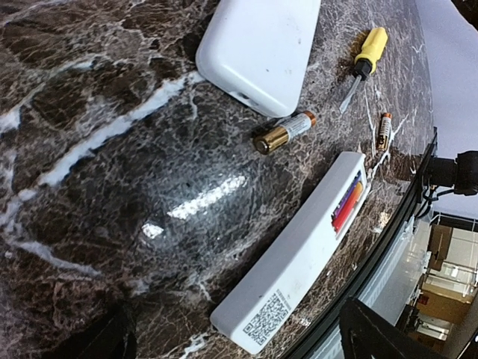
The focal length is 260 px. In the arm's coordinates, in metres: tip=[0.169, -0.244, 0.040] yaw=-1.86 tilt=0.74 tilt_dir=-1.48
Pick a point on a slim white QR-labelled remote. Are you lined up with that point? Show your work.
Slim white QR-labelled remote: pixel (291, 277)
Spot straight below the gripper: (197, 285)
Gap right in the picture ≈ 0.044 m
Gap up in the picture ≈ -0.004 m
Picture right, in the arm's axes = (cos(yaw), sin(yaw)) = (cos(-1.86), sin(-1.86)) = (-0.285, -0.958)
Picture up, in the arm's axes = (-sin(yaw), cos(yaw)) = (0.958, -0.285)
Move = gap right × picture right + gap up × picture up = 0.044 × (-0.285, -0.958) + (-0.004) × (0.958, -0.285) = (-0.016, -0.041) m
Goal = tip + move = (0.169, -0.244) + (-0.016, -0.041) = (0.153, -0.285) m
Length of the move = √((-0.016)² + (-0.041)²) = 0.044 m
Lined up (within 0.02 m)? 0.044 ≥ 0.02, so no
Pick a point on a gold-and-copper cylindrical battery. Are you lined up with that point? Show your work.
Gold-and-copper cylindrical battery: pixel (284, 132)
Spot straight below the gripper: (197, 285)
Gap right in the picture ≈ 0.048 m
Gap up in the picture ≈ 0.071 m
Picture right, in the arm's axes = (cos(yaw), sin(yaw)) = (cos(-1.86), sin(-1.86)) = (-0.285, -0.958)
Picture up, in the arm's axes = (-sin(yaw), cos(yaw)) = (0.958, -0.285)
Move = gap right × picture right + gap up × picture up = 0.048 × (-0.285, -0.958) + 0.071 × (0.958, -0.285) = (0.054, -0.066) m
Goal = tip + move = (0.169, -0.244) + (0.054, -0.066) = (0.223, -0.310) m
Length of the move = √(0.054² + (-0.066)²) = 0.085 m
Lined up (within 0.02 m)? 0.085 ≥ 0.02, so no
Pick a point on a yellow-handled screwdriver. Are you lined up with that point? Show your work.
Yellow-handled screwdriver: pixel (366, 60)
Spot straight below the gripper: (197, 285)
Gap right in the picture ≈ 0.151 m
Gap up in the picture ≈ 0.133 m
Picture right, in the arm's axes = (cos(yaw), sin(yaw)) = (cos(-1.86), sin(-1.86)) = (-0.285, -0.958)
Picture up, in the arm's axes = (-sin(yaw), cos(yaw)) = (0.958, -0.285)
Move = gap right × picture right + gap up × picture up = 0.151 × (-0.285, -0.958) + 0.133 × (0.958, -0.285) = (0.084, -0.183) m
Goal = tip + move = (0.169, -0.244) + (0.084, -0.183) = (0.253, -0.427) m
Length of the move = √(0.084² + (-0.183)²) = 0.201 m
Lined up (within 0.02 m)? 0.201 ≥ 0.02, so no
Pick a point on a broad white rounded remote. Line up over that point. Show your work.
Broad white rounded remote: pixel (258, 52)
Spot straight below the gripper: (197, 285)
Gap right in the picture ≈ 0.022 m
Gap up in the picture ≈ 0.105 m
Picture right, in the arm's axes = (cos(yaw), sin(yaw)) = (cos(-1.86), sin(-1.86)) = (-0.285, -0.958)
Picture up, in the arm's axes = (-sin(yaw), cos(yaw)) = (0.958, -0.285)
Move = gap right × picture right + gap up × picture up = 0.022 × (-0.285, -0.958) + 0.105 × (0.958, -0.285) = (0.094, -0.051) m
Goal = tip + move = (0.169, -0.244) + (0.094, -0.051) = (0.263, -0.295) m
Length of the move = √(0.094² + (-0.051)²) = 0.107 m
Lined up already (within 0.02 m)? 0.107 ≥ 0.02, so no
